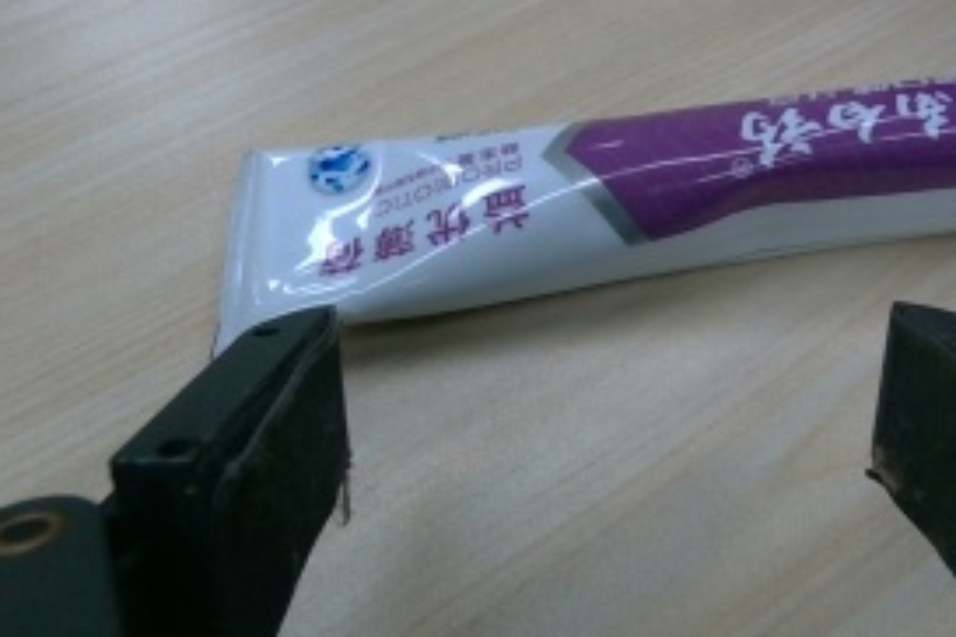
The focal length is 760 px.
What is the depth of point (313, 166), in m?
0.15
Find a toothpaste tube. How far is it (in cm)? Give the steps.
Position in the image: (390, 229)
Opposite edges: (742, 104), (764, 253)
Apparent size = sqrt((764 - 742)**2 + (253 - 104)**2) = 151 px
Actual size ~ 2.8 cm
Depth = focal length * actual size / apparent size = 760 * 2.8 / 151 = 14.1 cm
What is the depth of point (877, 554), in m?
0.12
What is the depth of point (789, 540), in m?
0.12
